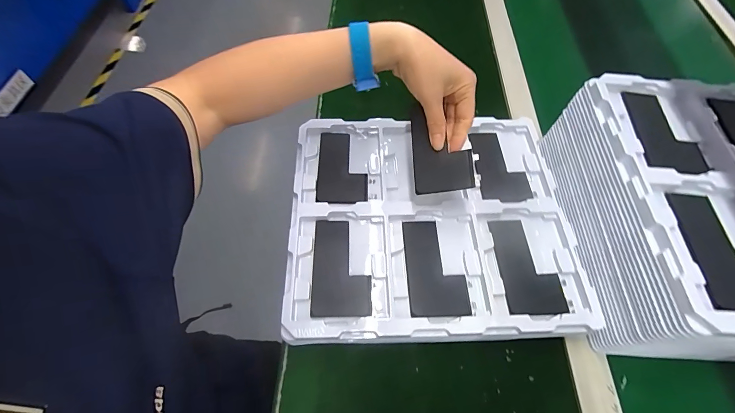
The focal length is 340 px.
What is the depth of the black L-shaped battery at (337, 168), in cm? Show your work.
Endpoints: (341, 133), (341, 203)
Actual size: about 8.9 cm
Size in the image = 203 - 133 = 70 px
Depth = focal length * actual size / size in the image = 340 * 8.9 / 70 = 43.2 cm
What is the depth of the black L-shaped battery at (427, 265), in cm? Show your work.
Endpoints: (432, 221), (441, 317)
Actual size: about 10.4 cm
Size in the image = sqrt((441 - 432)^2 + (317 - 221)^2) = 96 px
Depth = focal length * actual size / size in the image = 340 * 10.4 / 96 = 36.8 cm
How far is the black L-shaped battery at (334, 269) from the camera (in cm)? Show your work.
Endpoints: (341, 221), (341, 317)
Actual size: about 10.4 cm
Size in the image = 317 - 221 = 96 px
Depth = focal length * actual size / size in the image = 340 * 10.4 / 96 = 36.8 cm
